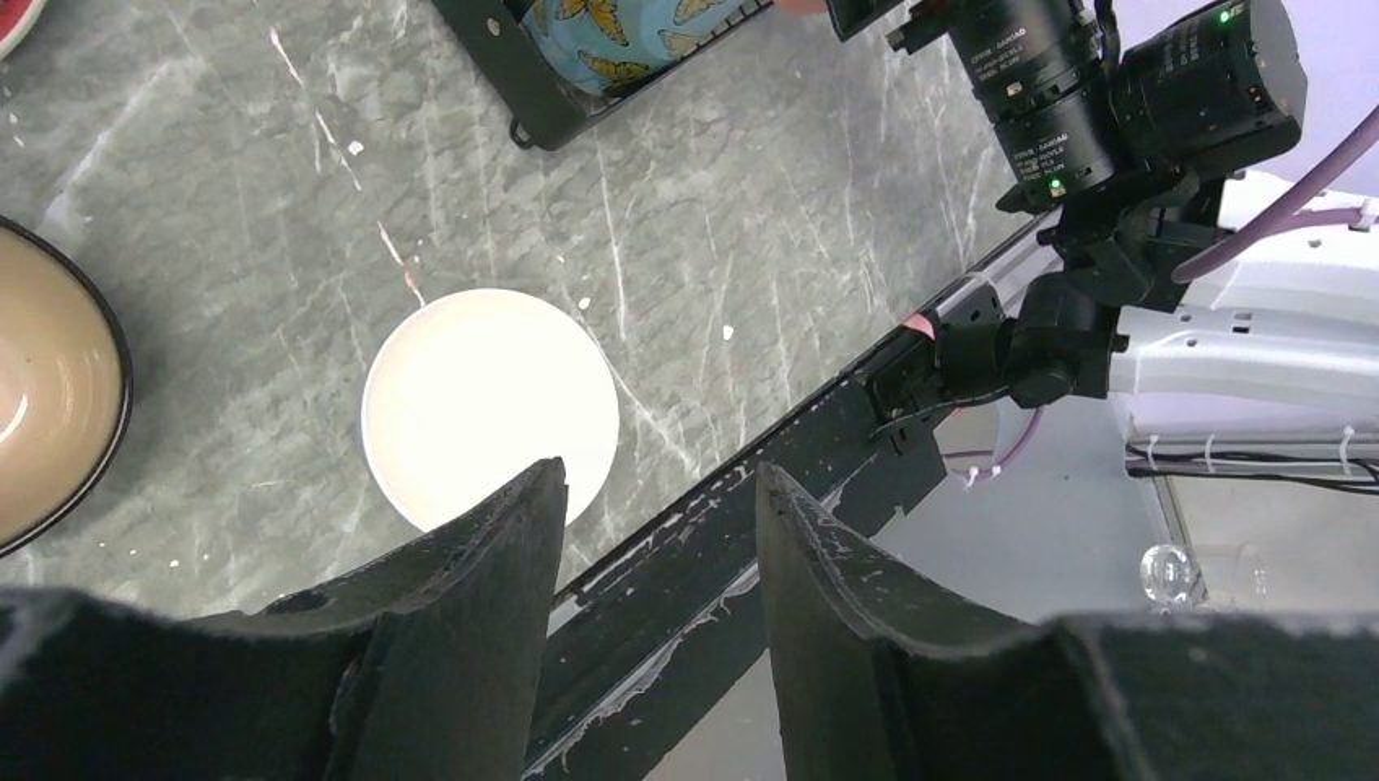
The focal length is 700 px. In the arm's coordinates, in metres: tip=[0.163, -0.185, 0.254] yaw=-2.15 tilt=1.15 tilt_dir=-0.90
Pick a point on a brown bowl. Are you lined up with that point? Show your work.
Brown bowl: pixel (64, 350)
Where the gripper would land if it went straight down: (421, 490)
Error right in the image ≈ -0.127 m
Error up in the image ≈ 0.047 m
Image right, in the arm's axes = (cos(yaw), sin(yaw)) = (cos(-2.15), sin(-2.15)) = (-0.547, -0.837)
Image up, in the arm's axes = (-sin(yaw), cos(yaw)) = (0.837, -0.547)
Move = error right × image right + error up × image up = -0.127 × (-0.547, -0.837) + 0.047 × (0.837, -0.547) = (0.109, 0.081) m
New position = tip + move = (0.163, -0.185) + (0.109, 0.081) = (0.272, -0.104) m
Length of the move = √(0.109² + 0.081²) = 0.136 m
Lined up (within 0.02 m)? 0.136 ≥ 0.02, so no
